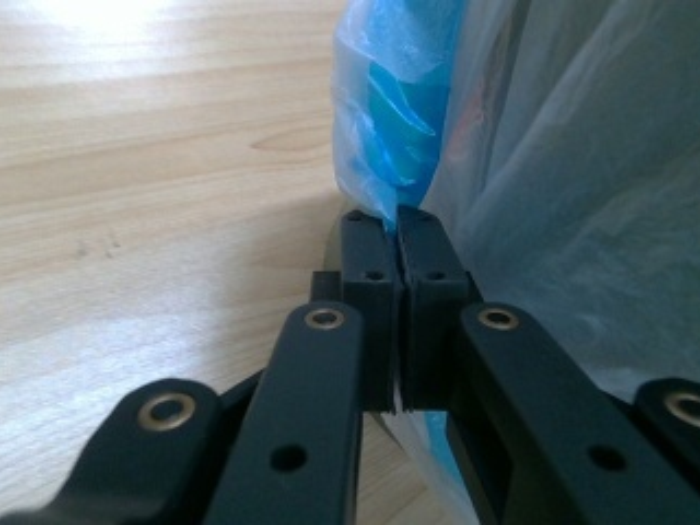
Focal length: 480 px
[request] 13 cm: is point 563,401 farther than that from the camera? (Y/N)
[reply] N.
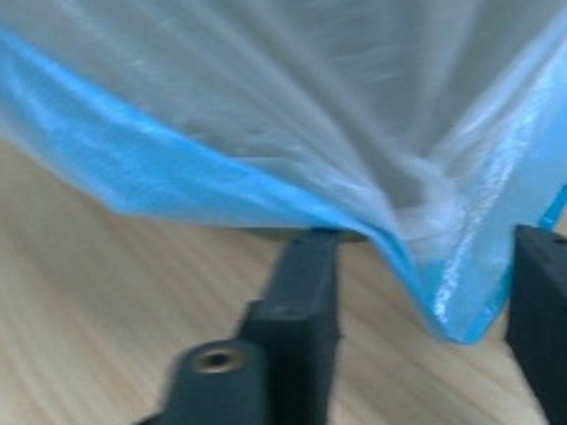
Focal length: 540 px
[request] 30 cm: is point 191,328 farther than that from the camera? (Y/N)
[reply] N.
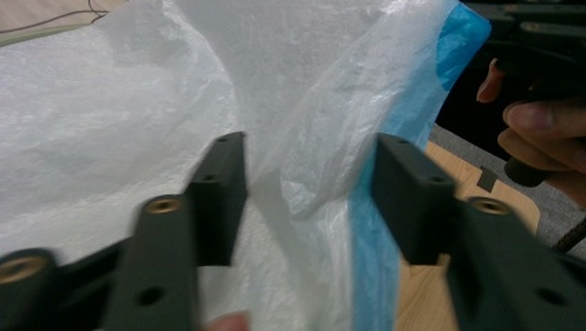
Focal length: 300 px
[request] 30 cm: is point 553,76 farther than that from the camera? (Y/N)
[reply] N.
